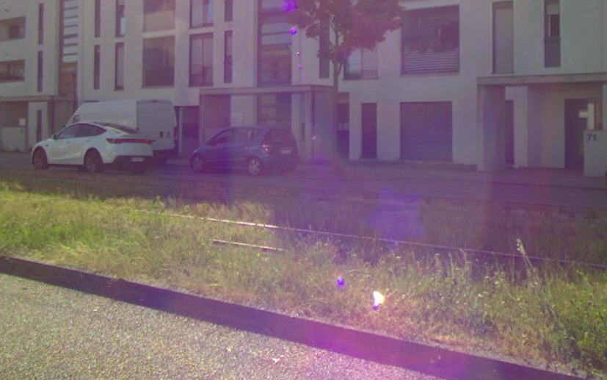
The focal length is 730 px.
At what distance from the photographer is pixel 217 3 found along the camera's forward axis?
3387 centimetres

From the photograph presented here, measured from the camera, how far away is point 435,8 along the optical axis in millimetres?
27903

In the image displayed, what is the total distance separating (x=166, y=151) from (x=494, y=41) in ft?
39.9

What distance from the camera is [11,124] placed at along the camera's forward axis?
40.4 metres

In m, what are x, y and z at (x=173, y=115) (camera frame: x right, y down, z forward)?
(-4.88, -2.73, 27.29)

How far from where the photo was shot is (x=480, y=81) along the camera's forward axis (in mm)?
26095

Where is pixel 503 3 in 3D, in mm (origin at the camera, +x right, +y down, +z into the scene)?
(7077, -6397, 25368)

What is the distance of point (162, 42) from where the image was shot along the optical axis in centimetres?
3827

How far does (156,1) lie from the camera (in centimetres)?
3788

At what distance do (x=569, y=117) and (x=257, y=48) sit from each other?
13.9m

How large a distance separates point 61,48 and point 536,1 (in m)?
28.6

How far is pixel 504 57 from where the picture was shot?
83.9 feet

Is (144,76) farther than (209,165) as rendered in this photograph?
Yes

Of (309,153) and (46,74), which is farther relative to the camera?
(46,74)

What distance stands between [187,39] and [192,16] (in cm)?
111

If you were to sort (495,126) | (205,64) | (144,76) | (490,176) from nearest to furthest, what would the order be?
(490,176) < (495,126) < (205,64) < (144,76)

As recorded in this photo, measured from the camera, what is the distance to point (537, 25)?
24.6 m

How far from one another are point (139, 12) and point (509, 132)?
20.9m

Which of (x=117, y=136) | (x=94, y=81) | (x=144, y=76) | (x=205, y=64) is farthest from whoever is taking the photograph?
(x=94, y=81)

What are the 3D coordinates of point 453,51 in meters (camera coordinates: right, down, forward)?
(5.55, -4.98, 26.79)

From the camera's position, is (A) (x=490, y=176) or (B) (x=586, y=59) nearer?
(A) (x=490, y=176)

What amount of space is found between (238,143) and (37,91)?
25.0 m

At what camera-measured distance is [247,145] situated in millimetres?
22981
